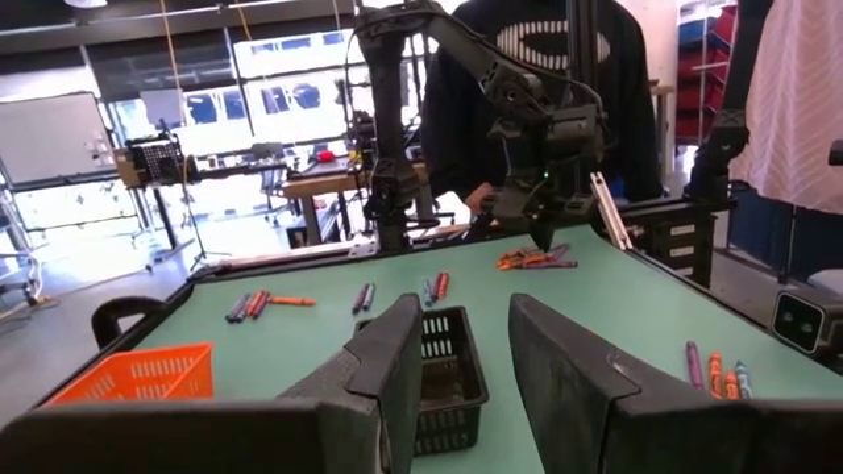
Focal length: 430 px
### On a round trip from its current spot to the orange crayon near (715, 362) and back, does the gripper's outbound leg head left in the camera view?
no

### To tow the orange crayon near (715, 362) toward the nearer side edge of the picture, do you pull it right?
yes

